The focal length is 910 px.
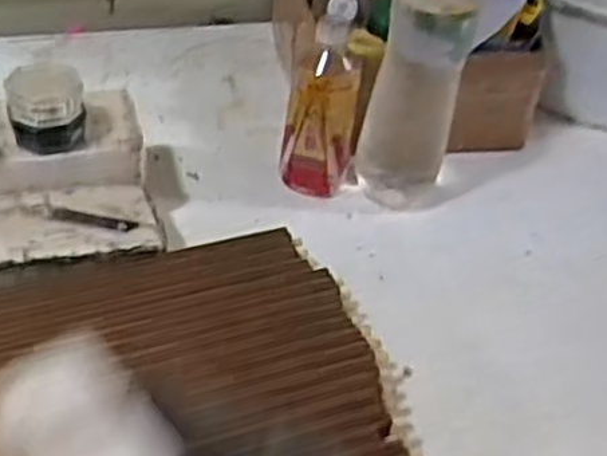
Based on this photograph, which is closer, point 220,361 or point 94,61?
point 220,361

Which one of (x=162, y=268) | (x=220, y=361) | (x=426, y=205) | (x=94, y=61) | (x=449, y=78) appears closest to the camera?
(x=220, y=361)

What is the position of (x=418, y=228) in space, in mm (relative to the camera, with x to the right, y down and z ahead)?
(114, 1, 921)

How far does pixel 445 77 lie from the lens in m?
0.84

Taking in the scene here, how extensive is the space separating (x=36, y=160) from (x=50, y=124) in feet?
0.13

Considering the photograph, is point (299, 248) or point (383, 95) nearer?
point (299, 248)

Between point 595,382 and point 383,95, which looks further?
point 383,95

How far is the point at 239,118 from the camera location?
105.9 cm

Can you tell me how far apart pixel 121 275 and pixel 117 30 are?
54.4 cm

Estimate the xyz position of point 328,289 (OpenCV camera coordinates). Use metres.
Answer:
(0.021, 0.052, 0.771)

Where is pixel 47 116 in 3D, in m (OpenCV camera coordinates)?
(-0.223, -0.097, 0.787)

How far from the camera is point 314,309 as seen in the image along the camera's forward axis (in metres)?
0.75

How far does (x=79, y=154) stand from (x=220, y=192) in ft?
0.59

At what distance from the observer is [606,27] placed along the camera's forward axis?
105.1 centimetres

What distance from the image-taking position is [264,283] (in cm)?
76.6

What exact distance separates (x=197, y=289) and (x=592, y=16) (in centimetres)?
58.1

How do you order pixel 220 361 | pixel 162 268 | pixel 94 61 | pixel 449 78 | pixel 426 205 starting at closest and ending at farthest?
pixel 220 361
pixel 162 268
pixel 449 78
pixel 426 205
pixel 94 61

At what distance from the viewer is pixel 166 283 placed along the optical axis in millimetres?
754

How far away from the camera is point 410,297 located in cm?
84.5

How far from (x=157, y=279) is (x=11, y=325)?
12.5 centimetres

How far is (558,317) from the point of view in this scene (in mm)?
826

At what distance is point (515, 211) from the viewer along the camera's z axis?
0.95 meters

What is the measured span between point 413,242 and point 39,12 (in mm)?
601
